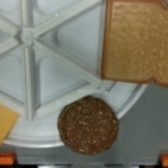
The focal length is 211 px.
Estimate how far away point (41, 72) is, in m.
0.237
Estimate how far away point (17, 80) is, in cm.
23.9
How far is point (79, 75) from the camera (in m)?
0.217
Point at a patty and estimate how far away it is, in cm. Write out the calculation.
Pixel: (89, 125)
Edge pixels: (61, 139), (114, 113)
Size in the image = √((114 - 61)² + (139 - 113)²) = 59 px
True size ≈ 7.2 cm
Depth = focal length × true size / size in the image = 211 × 7.2 / 59 = 25.7 cm
